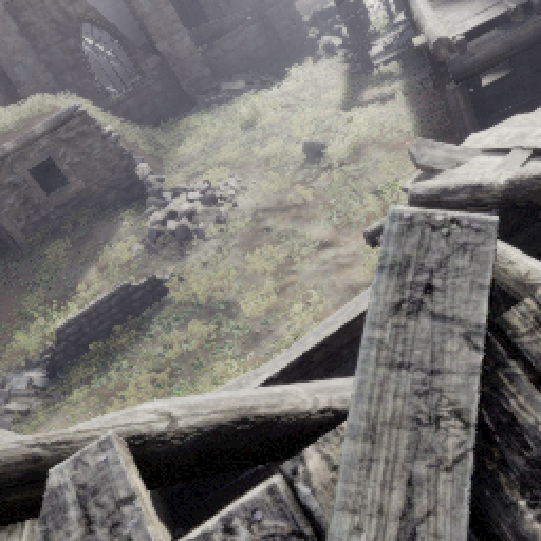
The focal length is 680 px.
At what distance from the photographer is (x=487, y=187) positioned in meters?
7.18

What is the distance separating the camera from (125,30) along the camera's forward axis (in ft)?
152

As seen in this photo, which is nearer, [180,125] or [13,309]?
[13,309]

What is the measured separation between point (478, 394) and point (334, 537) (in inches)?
22.3

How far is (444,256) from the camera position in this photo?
2147 mm

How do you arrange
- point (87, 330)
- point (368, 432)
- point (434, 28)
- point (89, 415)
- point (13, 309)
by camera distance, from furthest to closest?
point (13, 309)
point (87, 330)
point (89, 415)
point (434, 28)
point (368, 432)

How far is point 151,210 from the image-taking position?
18905mm

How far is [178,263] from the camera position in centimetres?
1692

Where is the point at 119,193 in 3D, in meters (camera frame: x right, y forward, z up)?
(-4.23, 20.71, 2.20)

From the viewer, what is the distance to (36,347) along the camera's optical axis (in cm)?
1651

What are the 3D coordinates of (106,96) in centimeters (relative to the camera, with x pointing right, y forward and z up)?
(-621, 2831, 681)

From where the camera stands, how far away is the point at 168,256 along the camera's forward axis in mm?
17321

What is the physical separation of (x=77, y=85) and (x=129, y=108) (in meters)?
2.08

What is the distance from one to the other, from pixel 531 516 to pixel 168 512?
6.19 metres

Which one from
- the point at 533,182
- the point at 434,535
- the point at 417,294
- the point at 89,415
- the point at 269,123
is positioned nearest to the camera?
the point at 434,535

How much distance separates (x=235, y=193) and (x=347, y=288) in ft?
17.7

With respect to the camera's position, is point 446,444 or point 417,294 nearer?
point 446,444

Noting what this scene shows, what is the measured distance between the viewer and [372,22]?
3197 cm

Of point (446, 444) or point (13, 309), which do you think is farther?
point (13, 309)

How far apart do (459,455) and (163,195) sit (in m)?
17.8

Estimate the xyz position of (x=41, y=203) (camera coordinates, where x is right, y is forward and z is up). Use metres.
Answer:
(-6.22, 20.14, 1.80)

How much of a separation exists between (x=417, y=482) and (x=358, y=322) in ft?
18.3

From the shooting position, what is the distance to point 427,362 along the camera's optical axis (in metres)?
1.97
